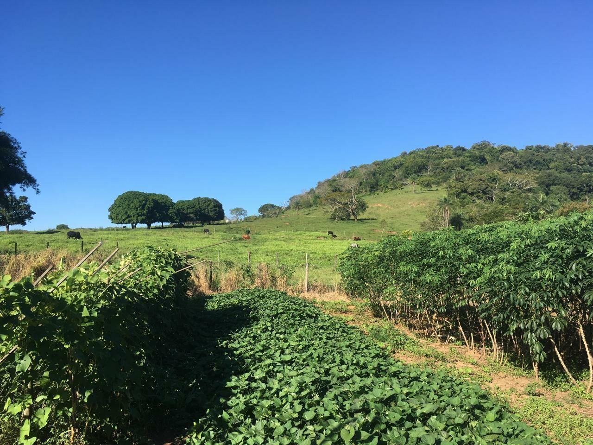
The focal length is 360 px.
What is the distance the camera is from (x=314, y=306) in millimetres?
11562

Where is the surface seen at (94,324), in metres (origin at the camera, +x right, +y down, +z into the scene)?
(-1.85, 0.94, 3.26)

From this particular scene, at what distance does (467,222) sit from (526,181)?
1077 inches

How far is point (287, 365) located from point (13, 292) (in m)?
3.62

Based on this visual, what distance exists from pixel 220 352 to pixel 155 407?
6.27 feet

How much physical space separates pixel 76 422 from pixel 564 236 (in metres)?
6.95

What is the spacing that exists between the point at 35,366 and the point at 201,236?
42.1 metres

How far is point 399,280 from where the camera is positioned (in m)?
9.54

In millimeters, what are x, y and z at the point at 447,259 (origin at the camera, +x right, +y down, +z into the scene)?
(3245, 790, 7633)

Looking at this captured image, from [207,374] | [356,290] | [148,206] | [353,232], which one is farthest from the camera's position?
[148,206]

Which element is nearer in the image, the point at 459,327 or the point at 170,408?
the point at 170,408

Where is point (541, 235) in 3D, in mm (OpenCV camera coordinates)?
(3971, 207, 5770)

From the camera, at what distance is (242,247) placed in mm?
34031

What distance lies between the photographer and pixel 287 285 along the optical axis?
1565 centimetres

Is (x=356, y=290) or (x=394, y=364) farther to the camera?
(x=356, y=290)

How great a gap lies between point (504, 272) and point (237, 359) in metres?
4.60

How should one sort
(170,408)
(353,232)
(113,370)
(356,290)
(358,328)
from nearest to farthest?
(113,370), (170,408), (358,328), (356,290), (353,232)

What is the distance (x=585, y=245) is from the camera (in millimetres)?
5191

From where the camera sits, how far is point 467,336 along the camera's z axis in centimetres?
866

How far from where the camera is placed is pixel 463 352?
7.85 meters

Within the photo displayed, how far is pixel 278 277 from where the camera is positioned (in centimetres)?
1570

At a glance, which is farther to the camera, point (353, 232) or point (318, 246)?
point (353, 232)

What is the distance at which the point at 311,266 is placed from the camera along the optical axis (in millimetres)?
23547
